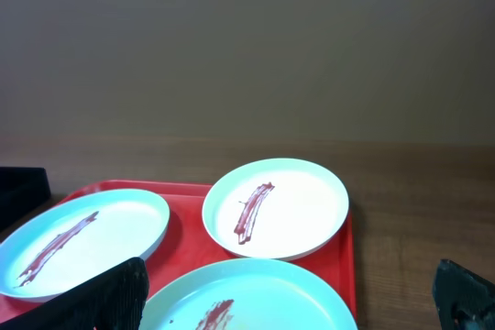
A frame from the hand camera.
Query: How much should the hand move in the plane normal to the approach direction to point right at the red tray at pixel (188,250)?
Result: The sideways and vertical offset from the gripper's axis to the red tray at pixel (188,250) is 120 mm to the left and 163 mm down.
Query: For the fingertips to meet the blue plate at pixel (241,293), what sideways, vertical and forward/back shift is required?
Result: It needs 47 mm to the left, 157 mm down and 132 mm forward.
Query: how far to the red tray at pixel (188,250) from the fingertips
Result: Estimated at 284 mm.
